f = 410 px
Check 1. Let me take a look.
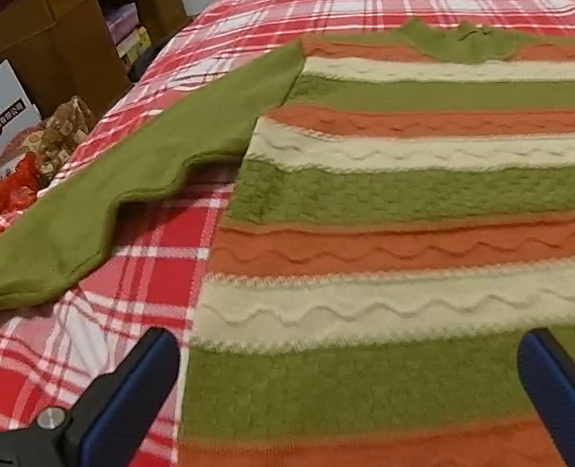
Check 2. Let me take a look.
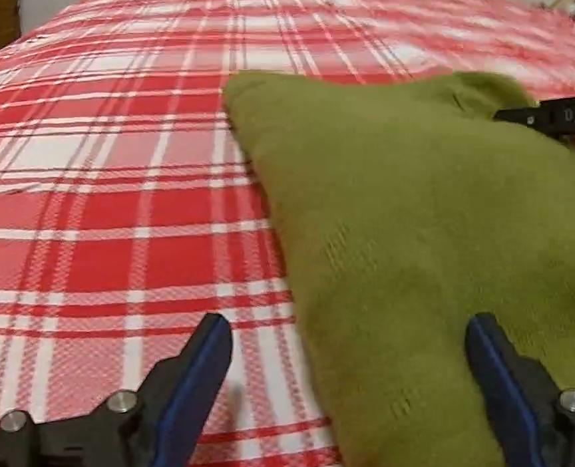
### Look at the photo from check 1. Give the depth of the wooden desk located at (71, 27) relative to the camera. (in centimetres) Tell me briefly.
129.5 centimetres.

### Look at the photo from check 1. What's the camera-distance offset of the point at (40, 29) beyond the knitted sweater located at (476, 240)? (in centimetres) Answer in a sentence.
The point at (40, 29) sits 99.5 centimetres further back.

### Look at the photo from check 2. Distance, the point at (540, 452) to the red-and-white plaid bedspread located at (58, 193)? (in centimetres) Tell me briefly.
Estimated: 24.5 centimetres.

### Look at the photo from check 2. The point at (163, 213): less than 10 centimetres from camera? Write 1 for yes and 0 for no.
0

